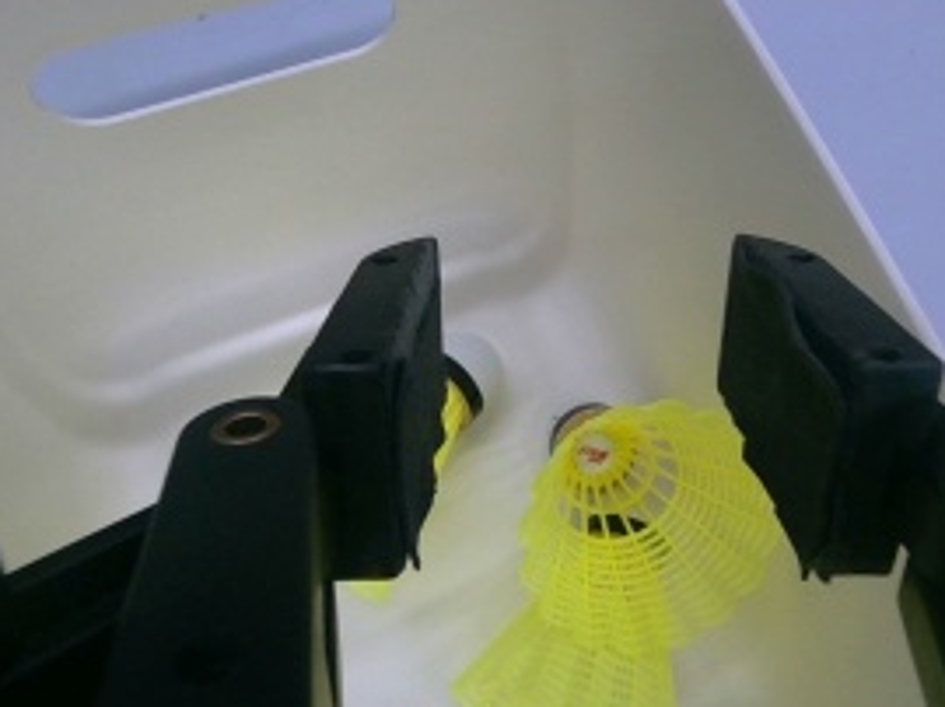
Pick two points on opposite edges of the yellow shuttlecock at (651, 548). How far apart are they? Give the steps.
Physical span ≈ 7.6 cm
Endpoints: (651, 404), (651, 649)
Apparent span = 649 − 404 = 245 px
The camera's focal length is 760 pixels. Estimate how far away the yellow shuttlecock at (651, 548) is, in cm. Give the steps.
Depth = focal length × physical span ÷ apparent span = 760 × 7.6 ÷ 245 = 23.6 cm
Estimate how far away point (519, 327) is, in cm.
26.7
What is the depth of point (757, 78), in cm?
13.8
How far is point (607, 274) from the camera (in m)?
0.247
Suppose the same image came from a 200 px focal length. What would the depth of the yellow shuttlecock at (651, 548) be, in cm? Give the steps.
Depth = focal length × physical span ÷ apparent span = 200 × 7.6 ÷ 245 = 6.2 cm
